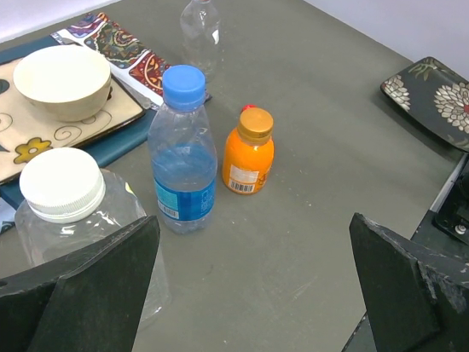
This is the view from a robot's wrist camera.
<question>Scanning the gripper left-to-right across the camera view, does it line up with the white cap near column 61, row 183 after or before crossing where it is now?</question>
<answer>before</answer>
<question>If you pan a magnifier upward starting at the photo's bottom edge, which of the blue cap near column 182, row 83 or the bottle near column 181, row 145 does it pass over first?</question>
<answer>the bottle</answer>
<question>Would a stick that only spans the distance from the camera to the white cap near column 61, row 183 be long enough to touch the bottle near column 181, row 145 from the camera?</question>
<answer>no</answer>
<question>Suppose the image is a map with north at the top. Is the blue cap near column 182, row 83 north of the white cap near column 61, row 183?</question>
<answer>yes</answer>
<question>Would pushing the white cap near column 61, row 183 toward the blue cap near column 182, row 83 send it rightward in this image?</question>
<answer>yes</answer>
